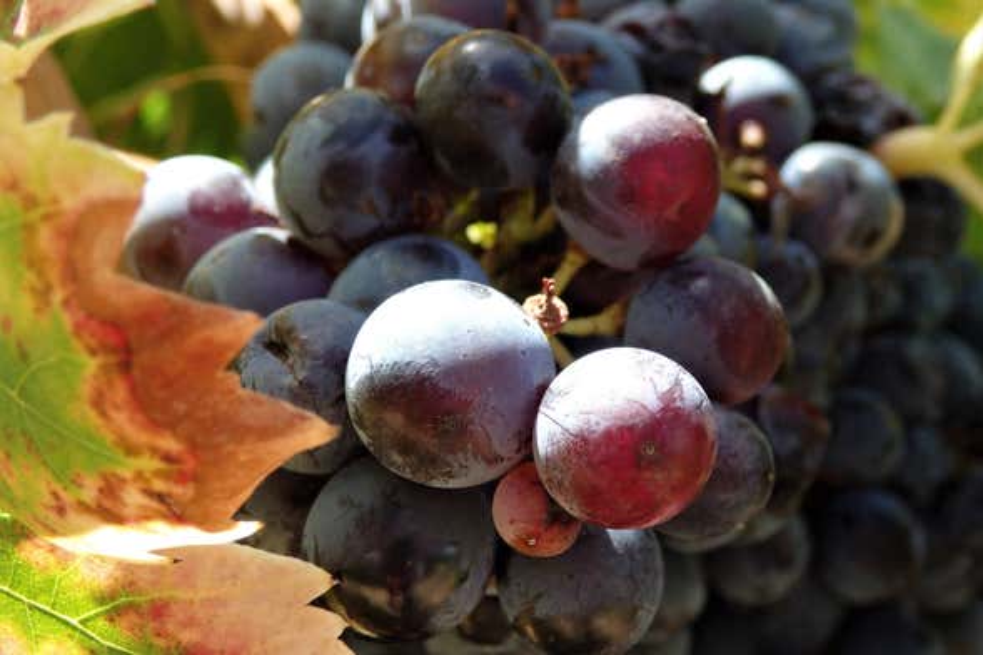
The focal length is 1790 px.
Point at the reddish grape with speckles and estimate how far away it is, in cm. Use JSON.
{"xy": [625, 438], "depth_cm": 14.1}
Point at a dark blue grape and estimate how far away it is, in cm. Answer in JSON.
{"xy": [448, 383], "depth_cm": 14.3}
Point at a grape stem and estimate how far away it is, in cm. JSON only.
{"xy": [598, 323], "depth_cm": 16.8}
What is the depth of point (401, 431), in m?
0.145
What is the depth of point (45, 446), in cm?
15.1
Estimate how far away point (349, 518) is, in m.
0.153
